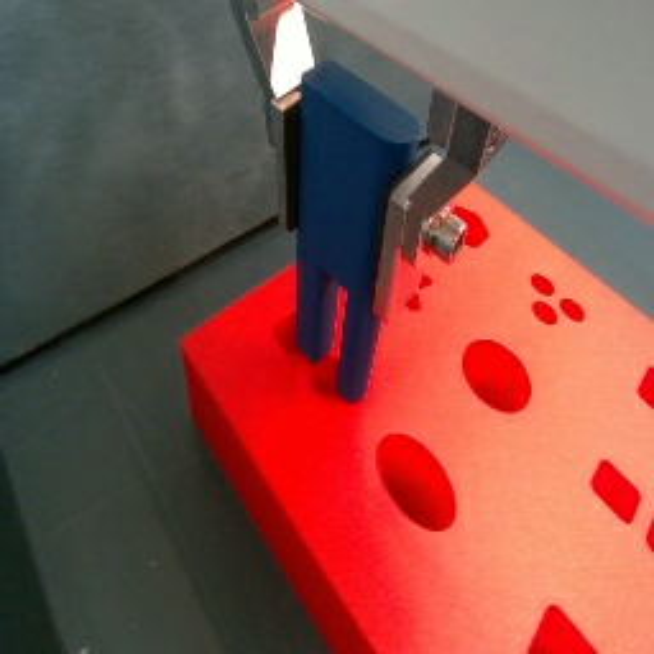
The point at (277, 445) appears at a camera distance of 6.7 in.
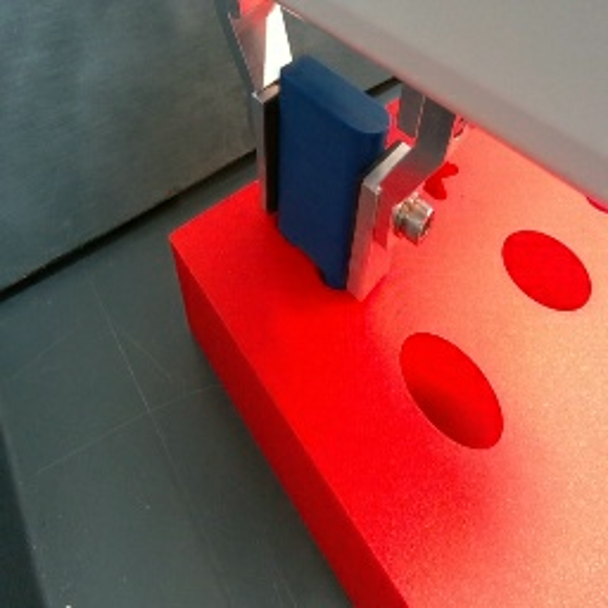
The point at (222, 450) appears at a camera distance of 6.4 in.
